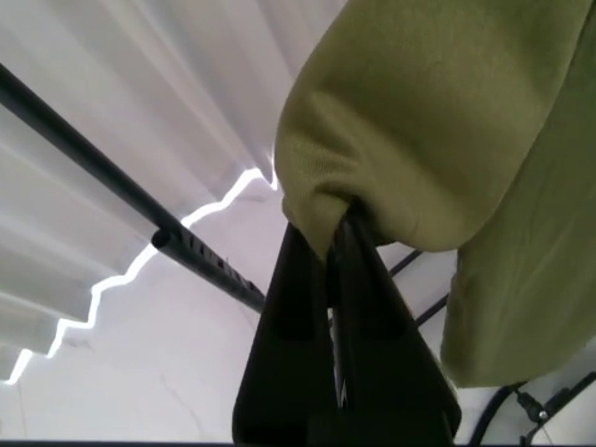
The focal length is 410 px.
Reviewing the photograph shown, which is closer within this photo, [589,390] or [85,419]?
[589,390]

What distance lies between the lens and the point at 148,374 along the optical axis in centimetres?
119.9

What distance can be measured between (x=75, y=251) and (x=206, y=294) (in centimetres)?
42.6

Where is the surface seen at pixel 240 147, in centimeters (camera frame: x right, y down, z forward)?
(-18.5, -24.2, 127.4)

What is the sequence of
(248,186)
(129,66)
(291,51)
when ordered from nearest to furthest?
(129,66) → (291,51) → (248,186)

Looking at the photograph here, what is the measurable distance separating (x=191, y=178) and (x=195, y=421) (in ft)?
2.35

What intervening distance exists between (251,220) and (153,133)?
415mm

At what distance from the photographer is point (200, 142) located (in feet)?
3.95

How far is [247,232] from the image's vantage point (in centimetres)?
131.6

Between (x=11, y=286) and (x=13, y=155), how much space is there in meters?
0.42

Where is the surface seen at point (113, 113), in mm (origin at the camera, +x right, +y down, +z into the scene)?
(-467, -278, 1000)

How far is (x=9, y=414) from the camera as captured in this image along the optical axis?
1.28 meters

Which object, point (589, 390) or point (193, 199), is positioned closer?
point (589, 390)

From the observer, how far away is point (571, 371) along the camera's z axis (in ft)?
2.85

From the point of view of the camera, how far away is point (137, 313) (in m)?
1.31

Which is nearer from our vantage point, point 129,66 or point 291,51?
point 129,66

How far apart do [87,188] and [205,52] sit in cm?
47.4

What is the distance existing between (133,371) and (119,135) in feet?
2.33

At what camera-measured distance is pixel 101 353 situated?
4.204 feet

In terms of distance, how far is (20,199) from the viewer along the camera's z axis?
3.250 ft

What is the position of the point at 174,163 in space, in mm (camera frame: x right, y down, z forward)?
(-374, -182, 1203)

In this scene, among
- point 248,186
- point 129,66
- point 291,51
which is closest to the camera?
point 129,66

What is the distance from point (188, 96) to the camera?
108.0 centimetres
